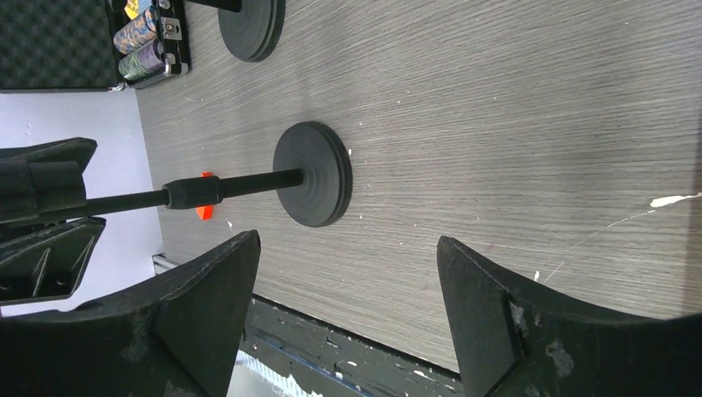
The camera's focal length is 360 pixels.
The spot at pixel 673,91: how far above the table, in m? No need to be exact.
0.00 metres

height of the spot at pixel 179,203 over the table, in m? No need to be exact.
0.14 metres

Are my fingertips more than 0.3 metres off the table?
no

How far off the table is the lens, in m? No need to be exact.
0.24 metres

